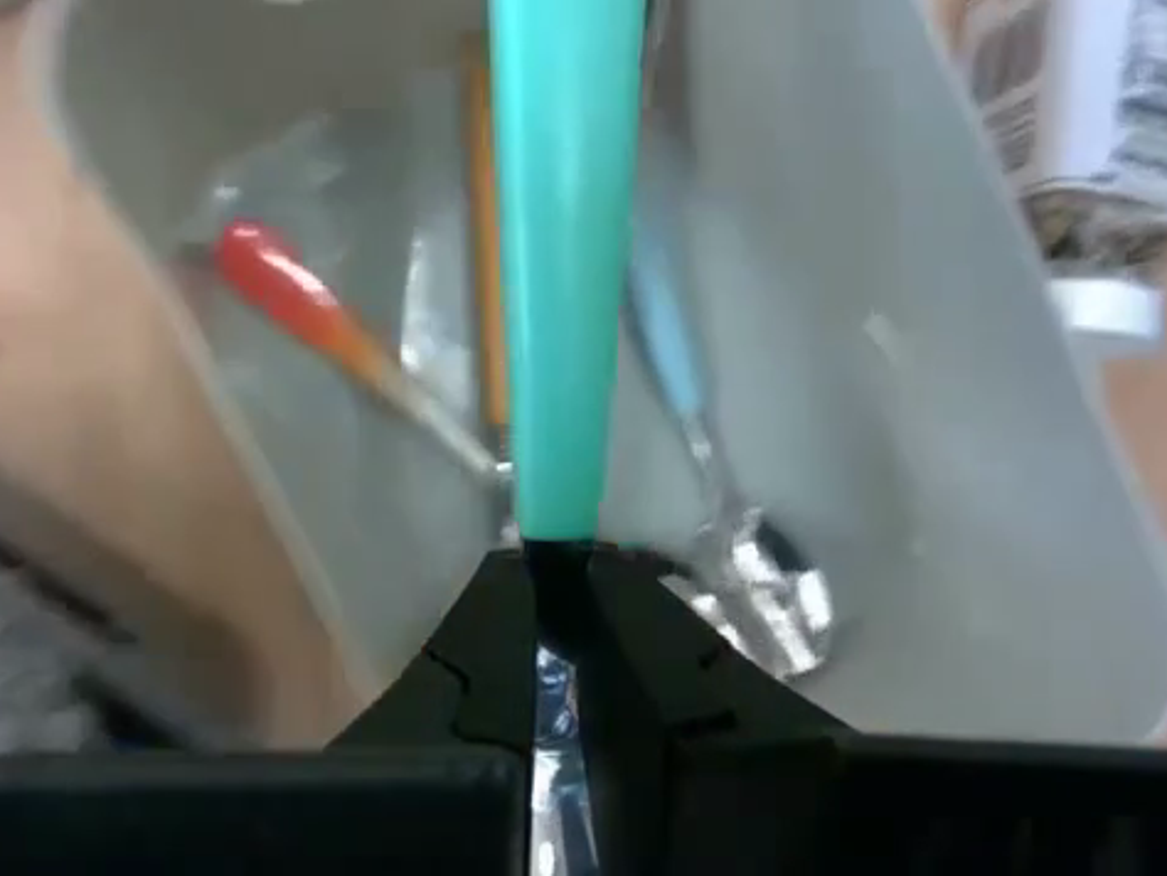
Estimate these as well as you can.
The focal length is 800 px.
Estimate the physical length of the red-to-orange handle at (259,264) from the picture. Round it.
Roughly 5 cm.

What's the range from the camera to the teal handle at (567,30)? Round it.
Roughly 7 cm.

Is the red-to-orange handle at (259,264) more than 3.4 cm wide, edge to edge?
No.

